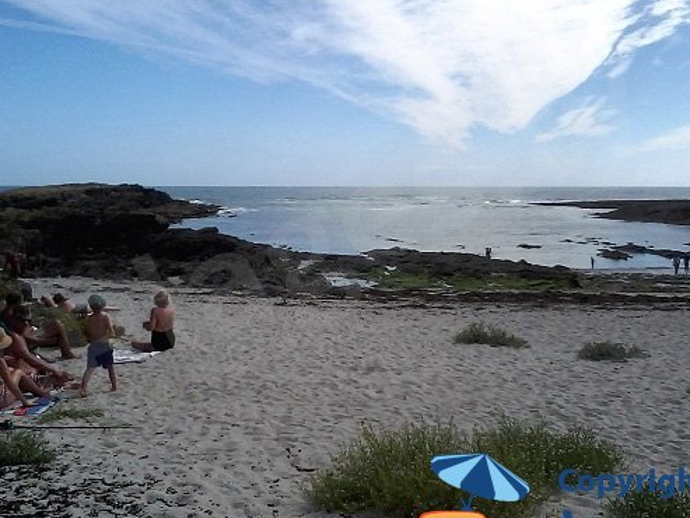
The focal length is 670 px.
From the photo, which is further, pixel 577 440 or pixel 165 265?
pixel 165 265

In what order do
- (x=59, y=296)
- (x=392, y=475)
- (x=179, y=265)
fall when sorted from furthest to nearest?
(x=179, y=265)
(x=59, y=296)
(x=392, y=475)

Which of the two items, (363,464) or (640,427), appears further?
(640,427)

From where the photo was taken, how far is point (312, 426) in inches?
293

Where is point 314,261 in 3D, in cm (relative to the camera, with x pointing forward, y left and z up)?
(3297, 153, -11)

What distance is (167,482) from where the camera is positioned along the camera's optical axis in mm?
5640

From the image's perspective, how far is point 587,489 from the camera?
5572mm

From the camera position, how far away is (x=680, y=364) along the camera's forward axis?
37.2ft

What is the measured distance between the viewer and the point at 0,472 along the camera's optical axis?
5746 mm

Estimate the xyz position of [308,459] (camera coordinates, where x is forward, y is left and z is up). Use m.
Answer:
(6.34, 0.35, -1.90)

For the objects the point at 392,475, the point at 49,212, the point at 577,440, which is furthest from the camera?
the point at 49,212

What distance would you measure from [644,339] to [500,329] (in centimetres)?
289

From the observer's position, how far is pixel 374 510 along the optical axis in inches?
200

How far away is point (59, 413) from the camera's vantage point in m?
7.50

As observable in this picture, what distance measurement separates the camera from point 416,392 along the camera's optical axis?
9065 millimetres

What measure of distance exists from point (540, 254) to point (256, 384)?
3526 cm

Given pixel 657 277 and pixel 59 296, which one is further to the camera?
pixel 657 277

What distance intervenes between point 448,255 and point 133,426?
91.9 ft

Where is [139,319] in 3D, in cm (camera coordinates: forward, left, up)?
(1521, 471, -140)

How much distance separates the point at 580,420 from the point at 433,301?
13.2m

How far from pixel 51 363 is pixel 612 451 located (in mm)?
8272

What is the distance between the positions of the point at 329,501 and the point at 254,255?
23047mm

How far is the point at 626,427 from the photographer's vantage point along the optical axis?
752 centimetres
